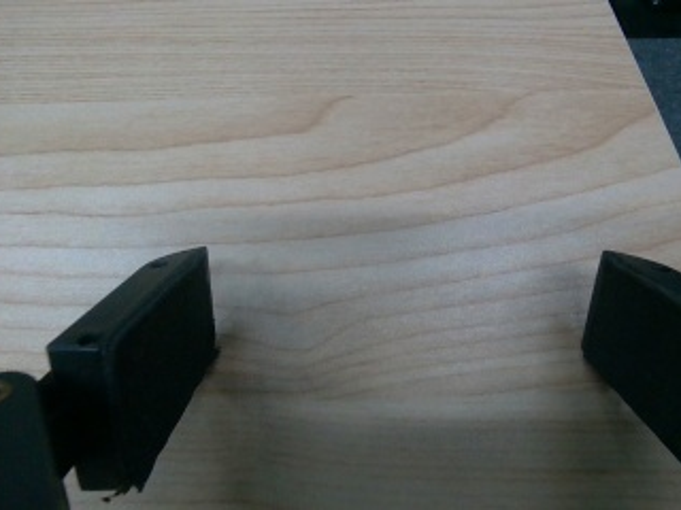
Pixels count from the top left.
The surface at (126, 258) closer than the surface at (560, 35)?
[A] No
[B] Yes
B
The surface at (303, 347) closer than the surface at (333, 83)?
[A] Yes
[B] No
A
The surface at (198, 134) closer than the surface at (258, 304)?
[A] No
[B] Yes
A
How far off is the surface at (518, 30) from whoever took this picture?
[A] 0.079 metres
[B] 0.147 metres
B
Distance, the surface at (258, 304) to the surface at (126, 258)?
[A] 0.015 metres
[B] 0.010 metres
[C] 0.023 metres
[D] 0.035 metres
D
